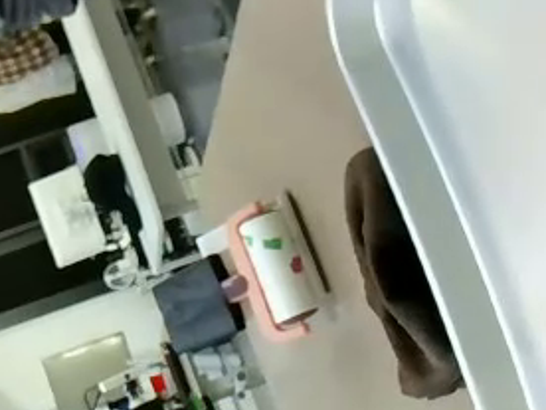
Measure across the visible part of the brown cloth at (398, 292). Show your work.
True size ~ 17.2 cm
Edges: (350, 164), (437, 397)
Size in the image = sqrt((437 - 350)**2 + (397 - 164)**2) = 249 px
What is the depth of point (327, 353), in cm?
77.1
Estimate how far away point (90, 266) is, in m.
6.168
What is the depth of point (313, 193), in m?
0.635
